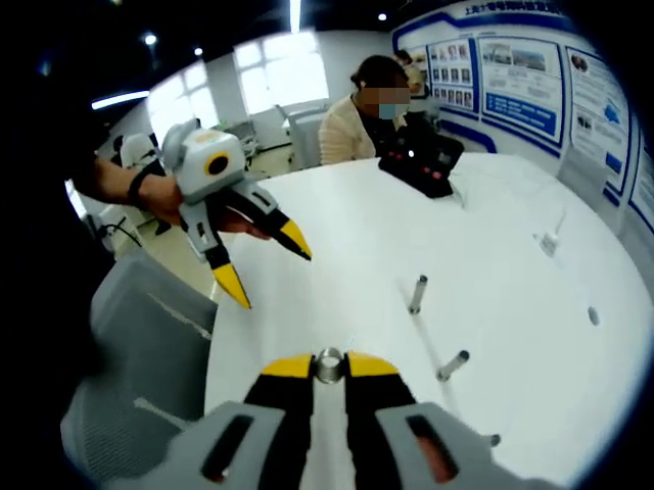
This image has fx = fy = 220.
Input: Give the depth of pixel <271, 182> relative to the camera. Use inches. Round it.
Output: Around 24 inches
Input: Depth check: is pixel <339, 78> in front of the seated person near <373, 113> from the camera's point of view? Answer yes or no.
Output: No
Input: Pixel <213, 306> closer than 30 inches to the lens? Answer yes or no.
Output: Yes
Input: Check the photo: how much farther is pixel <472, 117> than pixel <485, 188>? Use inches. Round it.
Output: Around 56 inches
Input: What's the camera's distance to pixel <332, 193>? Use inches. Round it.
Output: Around 19 inches
